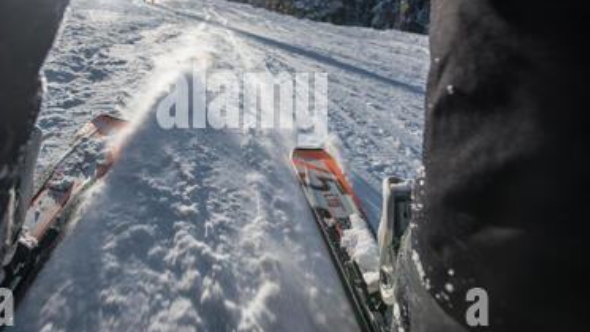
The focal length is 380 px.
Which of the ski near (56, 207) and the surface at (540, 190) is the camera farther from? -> the ski near (56, 207)
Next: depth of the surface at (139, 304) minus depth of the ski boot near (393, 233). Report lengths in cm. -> -14.6 centimetres
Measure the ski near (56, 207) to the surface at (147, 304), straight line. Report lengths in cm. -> 32.5 centimetres
